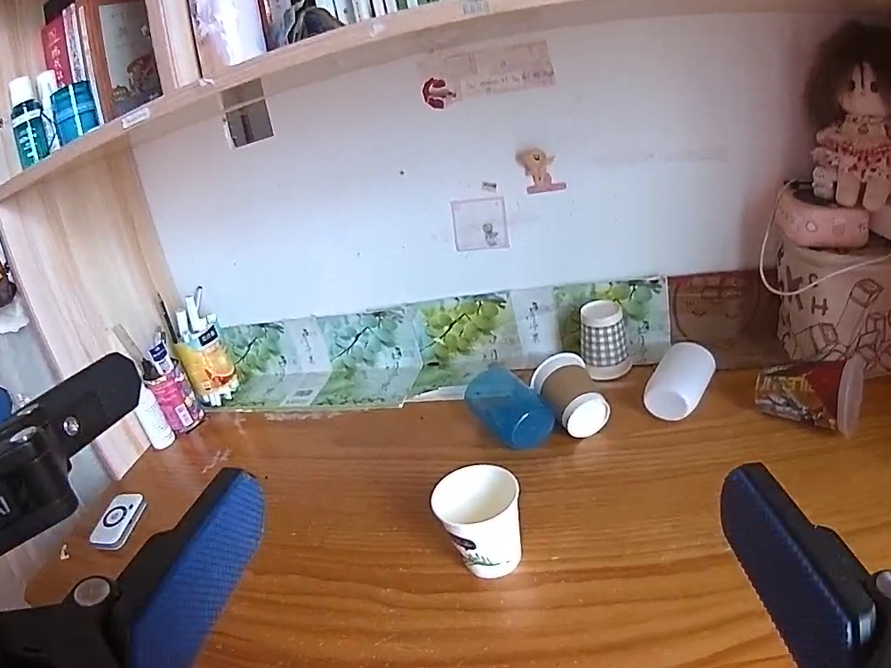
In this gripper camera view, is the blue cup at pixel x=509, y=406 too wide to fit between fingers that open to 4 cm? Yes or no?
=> Yes.
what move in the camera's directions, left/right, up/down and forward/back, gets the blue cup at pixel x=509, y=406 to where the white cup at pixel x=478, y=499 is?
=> 2.9 cm left / 5.7 cm down / 14.4 cm back.
